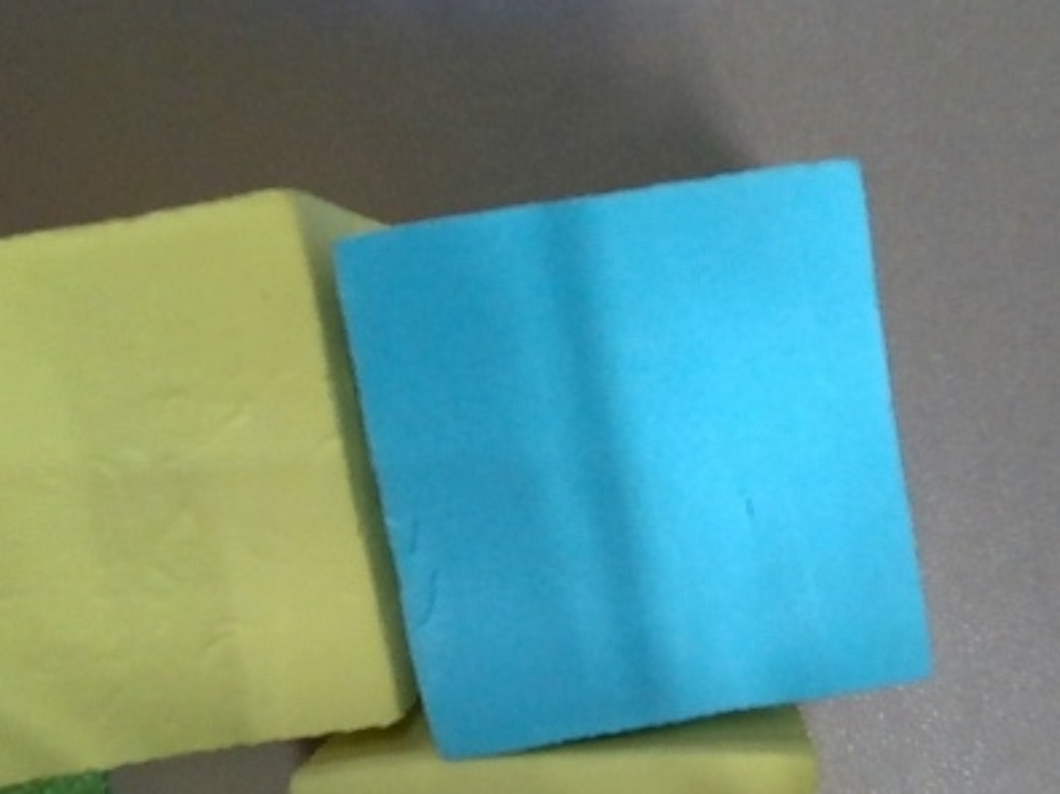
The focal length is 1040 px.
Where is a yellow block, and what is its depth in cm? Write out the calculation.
Location: (89, 433)
Edge pixels: (76, 228), (158, 755)
Span in the image = √((158 − 76)² + (755 − 228)²) = 533 px
Real span ≈ 6.0 cm
Distance from the camera = focal length × real span / span in the image = 1040 × 6.0 / 533 = 11.7 cm
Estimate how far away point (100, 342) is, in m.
0.114
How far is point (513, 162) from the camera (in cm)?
17.2
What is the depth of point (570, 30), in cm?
17.0
